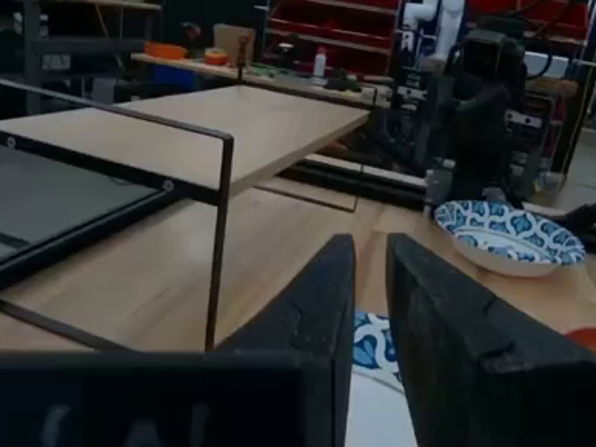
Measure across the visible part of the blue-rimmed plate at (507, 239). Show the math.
Physical size ≈ 17.8 cm
Opposite edges: (435, 216), (575, 263)
Apparent size = √((575 − 435)² + (263 − 216)²) = 148 px
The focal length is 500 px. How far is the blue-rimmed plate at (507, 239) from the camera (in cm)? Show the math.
Depth = focal length × physical size ÷ apparent size = 500 × 17.8 ÷ 148 = 60.1 cm
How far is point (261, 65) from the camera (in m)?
3.133
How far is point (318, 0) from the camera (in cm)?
318.9
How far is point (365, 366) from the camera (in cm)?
38.1
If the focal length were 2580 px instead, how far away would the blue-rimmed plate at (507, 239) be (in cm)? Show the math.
Depth = focal length × physical size ÷ apparent size = 2580 × 17.8 ÷ 148 = 310.3 cm
